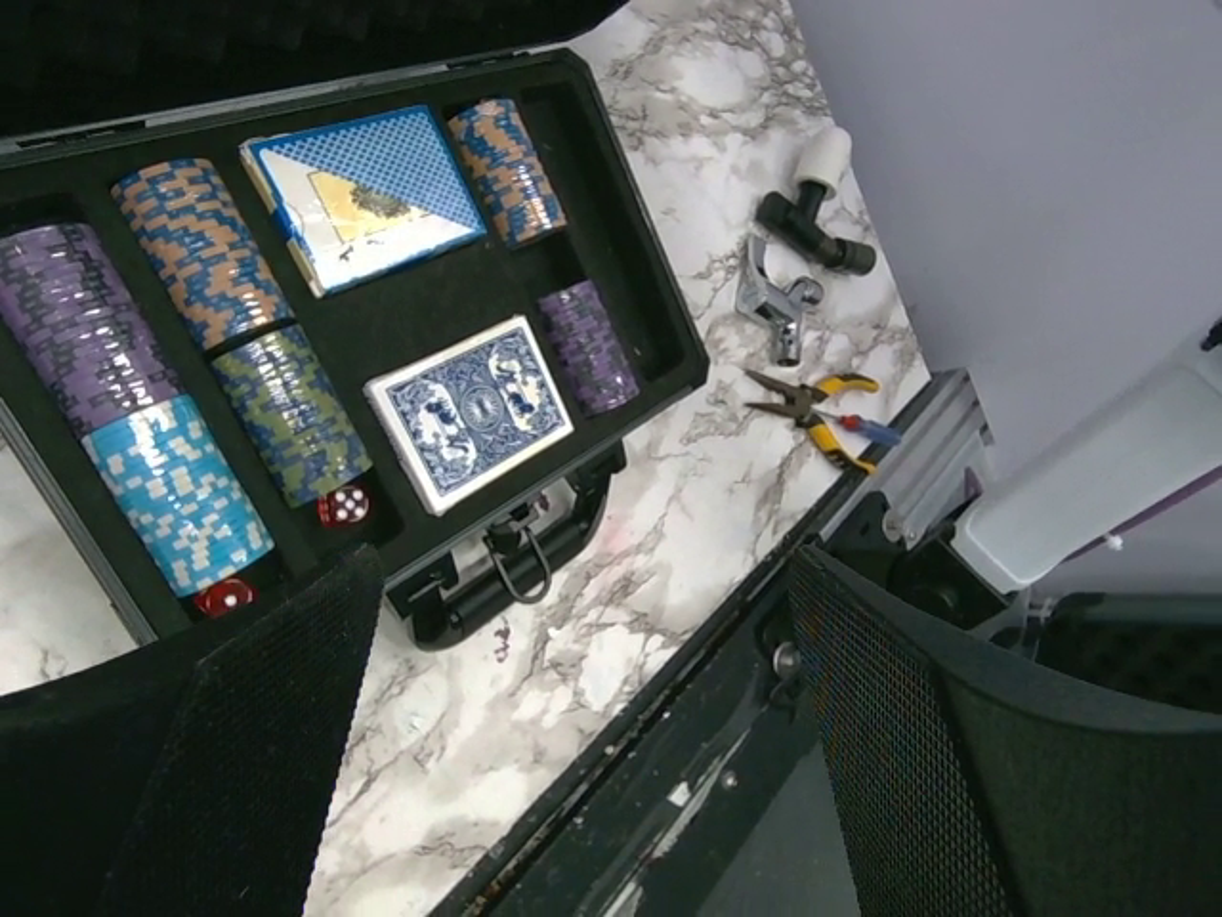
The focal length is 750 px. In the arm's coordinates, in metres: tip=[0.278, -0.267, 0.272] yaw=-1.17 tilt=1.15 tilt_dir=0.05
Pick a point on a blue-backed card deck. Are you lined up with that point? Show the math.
Blue-backed card deck: pixel (468, 411)
Going straight down, the gripper lands at: (262, 574)
Error right in the picture: about 0.071 m
Error up in the picture: about 0.076 m
Picture right, in the arm's axes = (cos(yaw), sin(yaw)) = (cos(-1.17), sin(-1.17)) = (0.390, -0.921)
Picture up, in the arm's axes = (-sin(yaw), cos(yaw)) = (0.921, 0.390)
Move = error right * picture right + error up * picture up = 0.071 * (0.390, -0.921) + 0.076 * (0.921, 0.390) = (0.098, -0.036) m
Goal = tip + move = (0.278, -0.267) + (0.098, -0.036) = (0.376, -0.303) m
Distance to move = sqrt(0.098^2 + (-0.036)^2) = 0.104 m
Lined up (within 0.02 m)? 0.104 >= 0.02, so no
